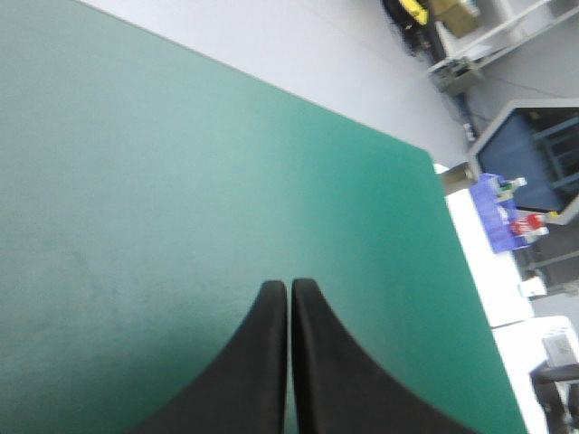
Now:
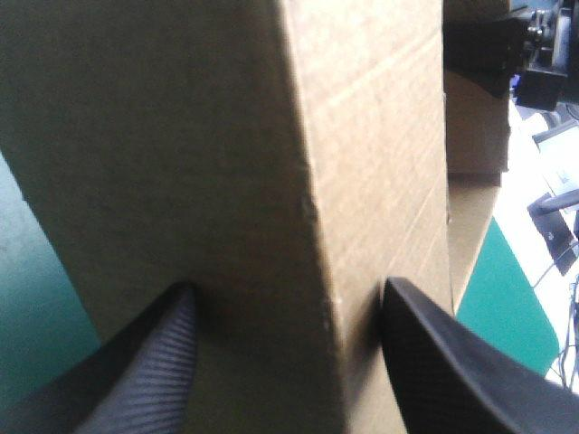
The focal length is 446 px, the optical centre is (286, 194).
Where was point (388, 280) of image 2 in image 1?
on the gripper
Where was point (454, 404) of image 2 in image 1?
on the gripper
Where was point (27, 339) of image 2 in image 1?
out of view
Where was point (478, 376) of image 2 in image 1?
on the gripper
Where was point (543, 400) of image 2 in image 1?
on the gripper
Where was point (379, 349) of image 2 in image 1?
on the gripper
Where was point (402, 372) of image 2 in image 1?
on the gripper
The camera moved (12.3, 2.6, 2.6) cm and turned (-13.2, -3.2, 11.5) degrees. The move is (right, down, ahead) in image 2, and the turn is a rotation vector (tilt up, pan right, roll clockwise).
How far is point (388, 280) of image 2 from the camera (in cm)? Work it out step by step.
Same point in image 1: it moves with the camera, so can't triangulate
Estimated depth ≈ 11.4 cm
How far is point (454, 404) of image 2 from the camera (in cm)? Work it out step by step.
Same point in image 1: it moves with the camera, so can't triangulate
Estimated depth ≈ 7.4 cm
